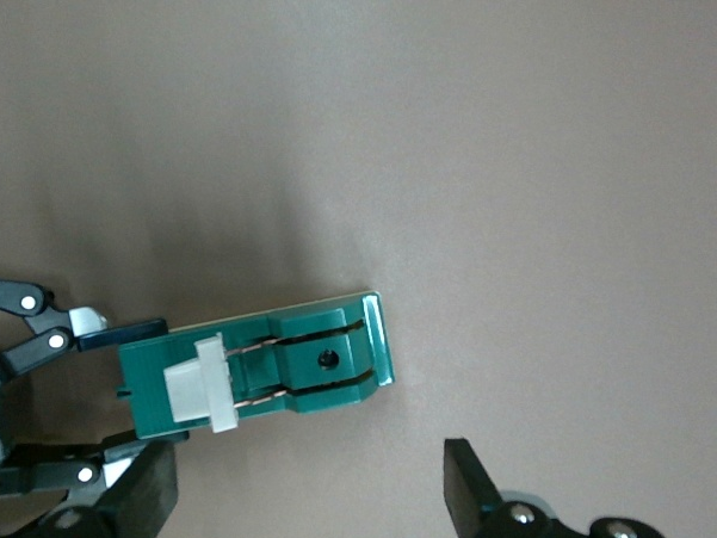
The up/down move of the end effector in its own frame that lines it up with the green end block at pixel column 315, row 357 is 28 millimetres up.
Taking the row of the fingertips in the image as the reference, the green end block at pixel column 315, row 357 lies above it.
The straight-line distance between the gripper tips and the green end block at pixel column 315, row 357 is 41 millimetres.
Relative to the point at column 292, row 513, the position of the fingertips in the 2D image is higher.
